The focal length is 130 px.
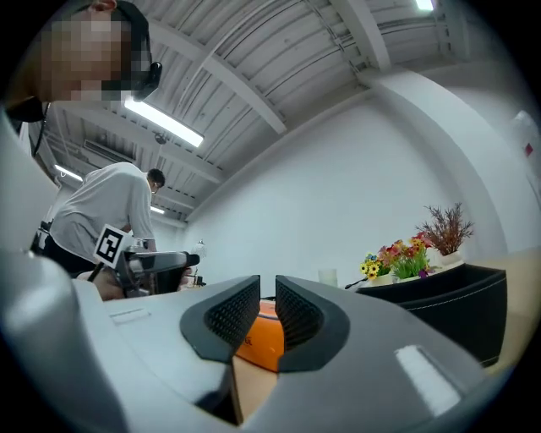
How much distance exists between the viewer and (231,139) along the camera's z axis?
201.7 cm

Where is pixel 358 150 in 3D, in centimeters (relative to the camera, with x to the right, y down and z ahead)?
(85.5, -61.8, 101.9)

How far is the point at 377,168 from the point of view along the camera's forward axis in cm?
87.8

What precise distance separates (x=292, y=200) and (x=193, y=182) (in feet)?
9.12

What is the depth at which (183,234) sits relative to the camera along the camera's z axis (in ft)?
12.79

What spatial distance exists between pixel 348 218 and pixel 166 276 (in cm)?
117.6

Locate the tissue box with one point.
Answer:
(258, 343)

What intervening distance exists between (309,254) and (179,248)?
456.0cm

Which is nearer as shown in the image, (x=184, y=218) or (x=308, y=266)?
(x=308, y=266)

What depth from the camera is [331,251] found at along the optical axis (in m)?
1.02

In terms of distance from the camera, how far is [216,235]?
238.7 centimetres

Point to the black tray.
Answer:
(453,299)

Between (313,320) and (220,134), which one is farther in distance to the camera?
(220,134)

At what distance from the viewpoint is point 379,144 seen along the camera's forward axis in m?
0.88

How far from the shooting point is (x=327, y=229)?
109.6 cm

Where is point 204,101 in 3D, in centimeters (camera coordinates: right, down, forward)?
(-95.7, -162.7, 137.4)

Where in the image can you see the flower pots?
(398, 260)

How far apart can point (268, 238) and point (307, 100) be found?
2022 millimetres

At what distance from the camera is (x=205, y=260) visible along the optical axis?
8.188ft

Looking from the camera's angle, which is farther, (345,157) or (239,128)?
(239,128)
